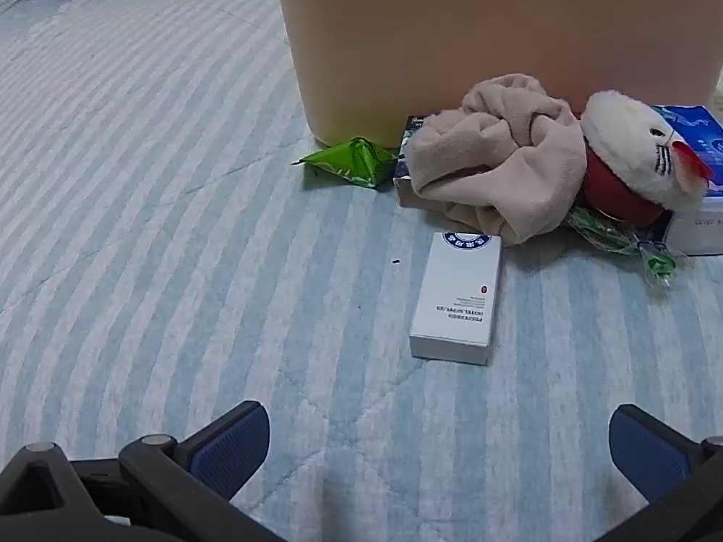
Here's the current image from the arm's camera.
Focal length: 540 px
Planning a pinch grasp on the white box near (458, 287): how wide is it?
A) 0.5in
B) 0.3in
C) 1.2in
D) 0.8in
C) 1.2in
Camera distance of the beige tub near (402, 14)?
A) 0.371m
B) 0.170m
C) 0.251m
C) 0.251m
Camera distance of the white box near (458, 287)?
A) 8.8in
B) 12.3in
A) 8.8in
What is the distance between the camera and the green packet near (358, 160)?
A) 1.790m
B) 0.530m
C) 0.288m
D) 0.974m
C) 0.288m
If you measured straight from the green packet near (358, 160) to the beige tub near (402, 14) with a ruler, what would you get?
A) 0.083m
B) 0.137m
A) 0.083m
